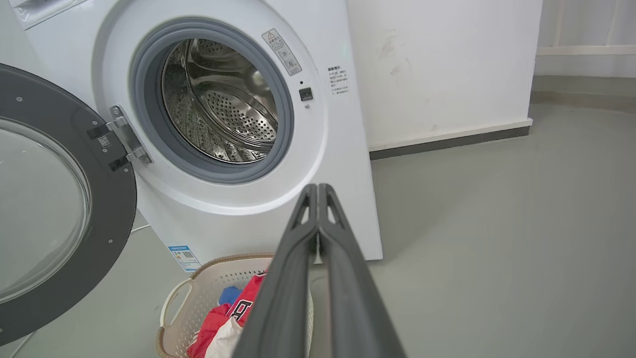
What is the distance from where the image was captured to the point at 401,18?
0.885 meters

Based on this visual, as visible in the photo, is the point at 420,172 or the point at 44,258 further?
the point at 420,172

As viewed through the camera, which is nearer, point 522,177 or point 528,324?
point 528,324

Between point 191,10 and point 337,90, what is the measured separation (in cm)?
27.9

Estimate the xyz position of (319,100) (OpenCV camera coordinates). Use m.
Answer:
(0.001, -0.146, 0.474)

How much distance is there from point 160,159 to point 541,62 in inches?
66.44

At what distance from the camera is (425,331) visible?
0.533m

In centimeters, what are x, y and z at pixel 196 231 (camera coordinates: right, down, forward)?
(-33.0, 14.3, 68.2)

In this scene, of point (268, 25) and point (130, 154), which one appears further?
point (130, 154)

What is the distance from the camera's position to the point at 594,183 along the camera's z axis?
2.448ft

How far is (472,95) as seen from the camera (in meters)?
0.999

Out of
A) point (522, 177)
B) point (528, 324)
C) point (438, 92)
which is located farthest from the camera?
point (438, 92)

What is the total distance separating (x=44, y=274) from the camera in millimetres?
428

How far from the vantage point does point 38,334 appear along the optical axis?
0.742 meters

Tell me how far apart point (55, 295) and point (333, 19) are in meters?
0.696

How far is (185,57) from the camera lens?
814 millimetres

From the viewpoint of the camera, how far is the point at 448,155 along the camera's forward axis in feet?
3.533

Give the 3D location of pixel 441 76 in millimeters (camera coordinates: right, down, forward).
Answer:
(473, -392, 973)

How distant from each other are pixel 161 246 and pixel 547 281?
1.220 m

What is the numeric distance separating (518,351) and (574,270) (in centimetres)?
25.2

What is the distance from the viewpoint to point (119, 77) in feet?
1.621

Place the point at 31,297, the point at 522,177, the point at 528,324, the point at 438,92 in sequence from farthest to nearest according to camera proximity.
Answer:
the point at 438,92, the point at 522,177, the point at 528,324, the point at 31,297

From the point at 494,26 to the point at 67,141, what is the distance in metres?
1.236
